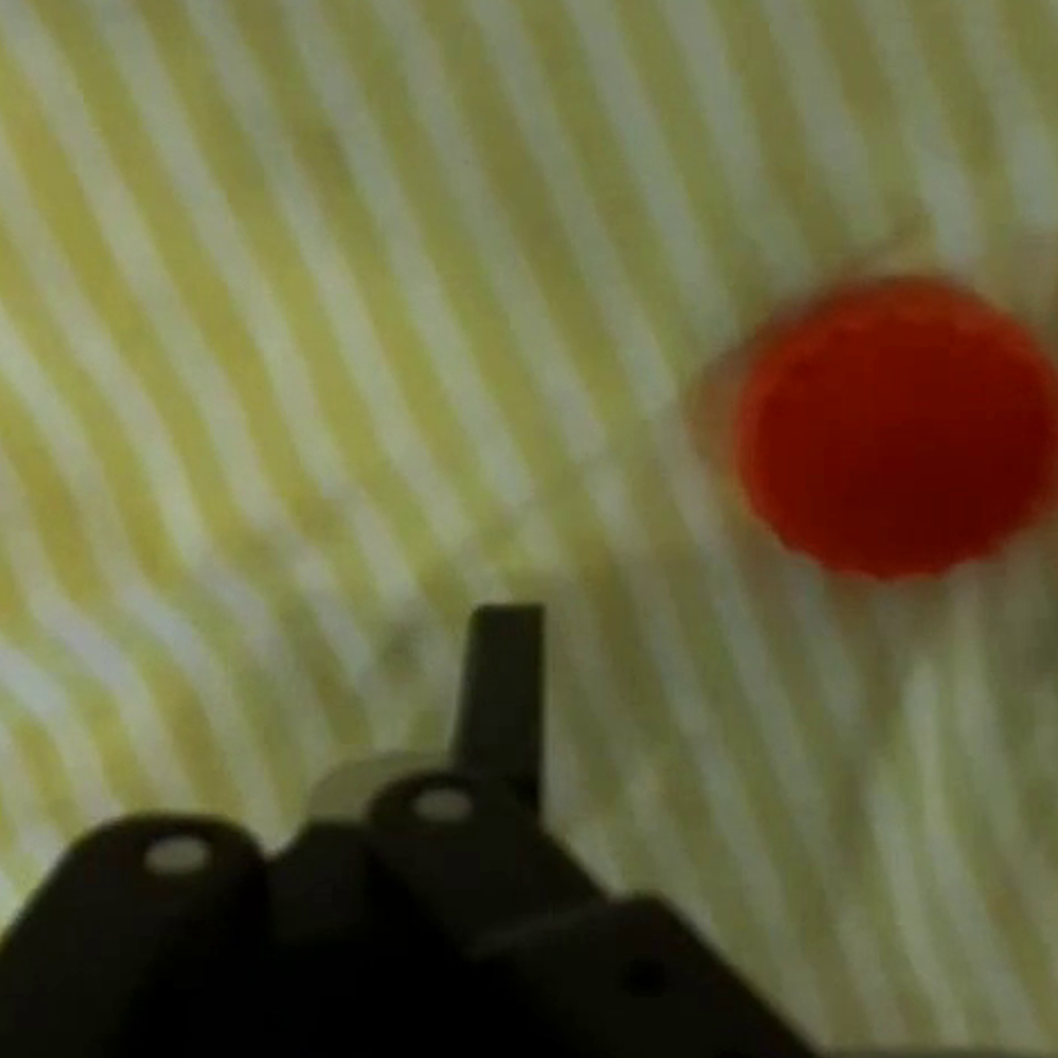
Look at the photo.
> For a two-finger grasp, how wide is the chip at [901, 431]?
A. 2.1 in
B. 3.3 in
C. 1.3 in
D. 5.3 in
C
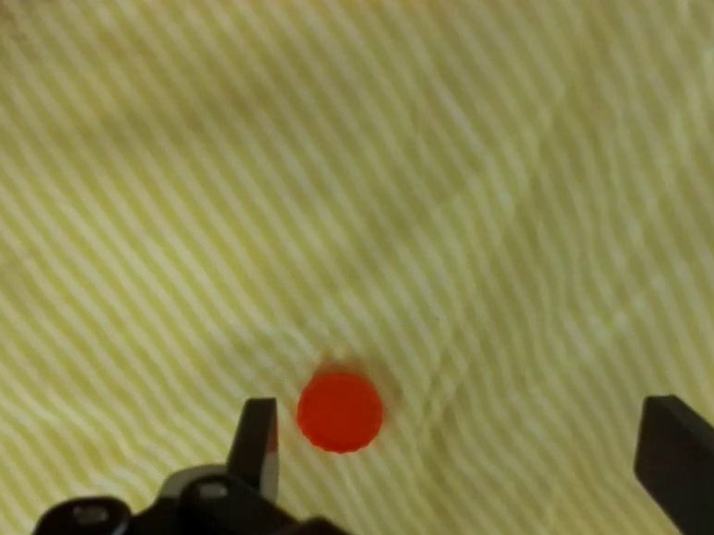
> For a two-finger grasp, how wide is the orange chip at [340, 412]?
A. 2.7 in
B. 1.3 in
B
